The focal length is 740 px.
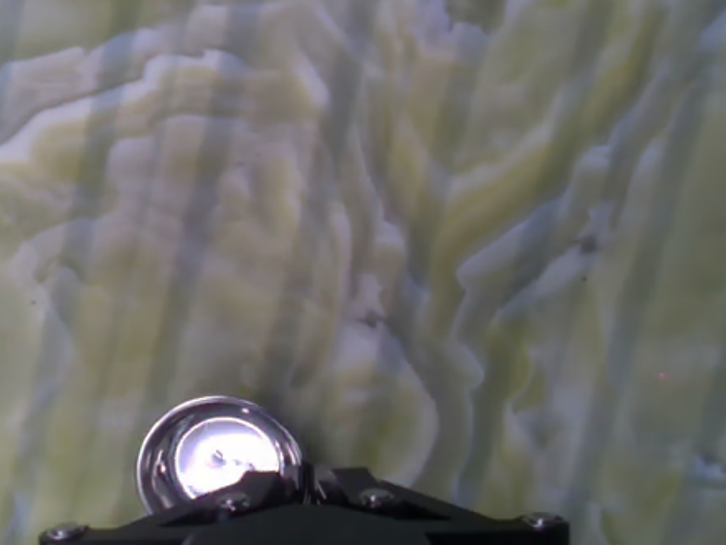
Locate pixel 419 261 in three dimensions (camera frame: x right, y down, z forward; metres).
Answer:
(0.020, -0.004, 0.270)

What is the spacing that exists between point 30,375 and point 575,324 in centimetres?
19.9

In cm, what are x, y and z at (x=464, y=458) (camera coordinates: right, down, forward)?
(3.7, 6.8, 27.8)

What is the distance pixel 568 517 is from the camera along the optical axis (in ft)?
0.93

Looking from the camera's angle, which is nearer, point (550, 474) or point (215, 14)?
point (215, 14)

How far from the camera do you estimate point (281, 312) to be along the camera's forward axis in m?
0.27

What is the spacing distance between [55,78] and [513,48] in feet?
0.53

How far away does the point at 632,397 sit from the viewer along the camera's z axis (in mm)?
279

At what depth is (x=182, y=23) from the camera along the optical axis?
0.26 meters

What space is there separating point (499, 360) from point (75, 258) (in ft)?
0.52

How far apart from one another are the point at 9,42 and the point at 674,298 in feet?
0.83

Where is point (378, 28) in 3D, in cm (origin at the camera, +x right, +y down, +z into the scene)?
(0.5, -8.5, 26.1)

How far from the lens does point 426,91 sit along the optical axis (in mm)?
264

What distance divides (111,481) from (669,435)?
20.6cm

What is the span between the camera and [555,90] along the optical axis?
0.874ft

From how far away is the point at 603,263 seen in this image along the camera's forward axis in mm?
273

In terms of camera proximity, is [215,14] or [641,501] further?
[641,501]

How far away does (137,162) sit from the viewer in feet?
0.85

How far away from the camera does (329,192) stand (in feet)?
0.87

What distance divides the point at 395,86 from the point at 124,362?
0.14 metres
